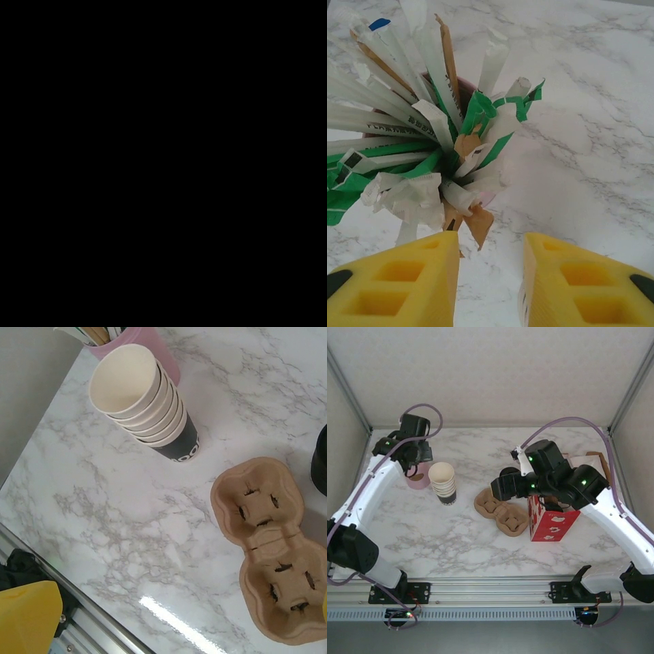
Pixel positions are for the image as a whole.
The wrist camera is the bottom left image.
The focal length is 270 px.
Operator: How much approach distance remains between the fingertips and the two-pocket pulp carrier at (x=265, y=524)?
Robot: About 0.230 metres
Operator: need to line the fingers up with the two-pocket pulp carrier at (x=265, y=524), which way, left or right?
Robot: Right
